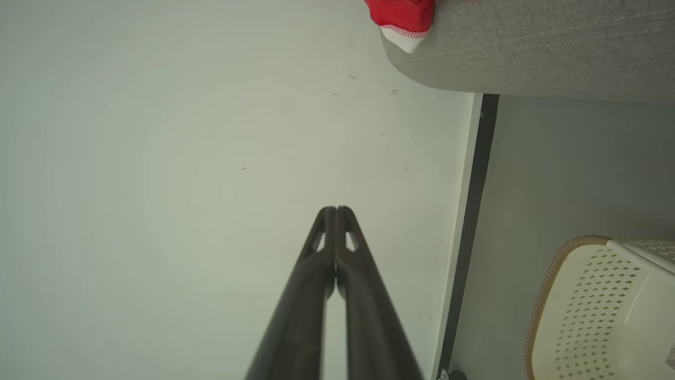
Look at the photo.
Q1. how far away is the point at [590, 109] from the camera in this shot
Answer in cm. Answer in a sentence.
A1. The distance between the lens and the point at [590, 109] is 43.4 cm.

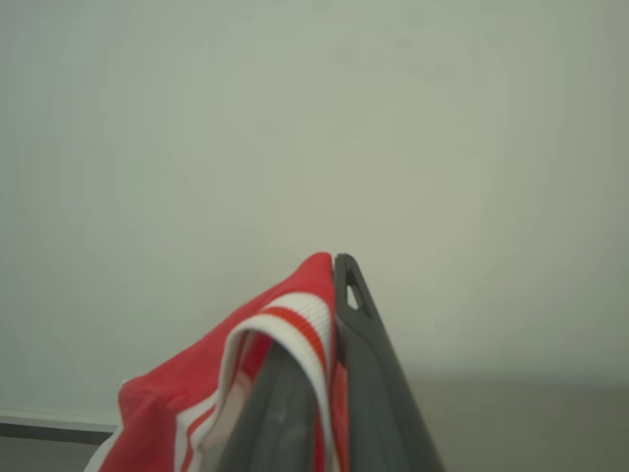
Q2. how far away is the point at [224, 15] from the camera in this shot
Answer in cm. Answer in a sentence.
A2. The distance between the lens and the point at [224, 15] is 49.0 cm.

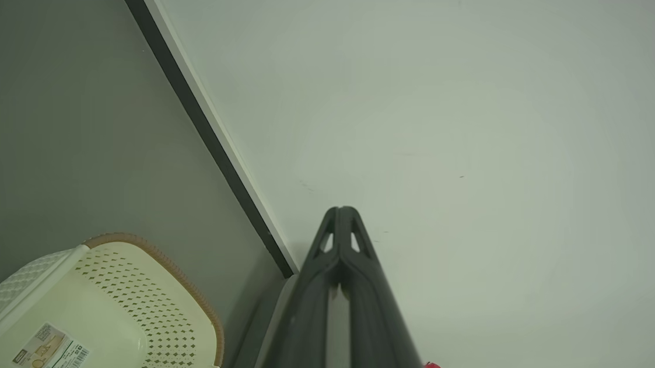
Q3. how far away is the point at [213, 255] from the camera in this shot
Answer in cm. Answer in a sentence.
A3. The distance between the lens and the point at [213, 255] is 67.3 cm.

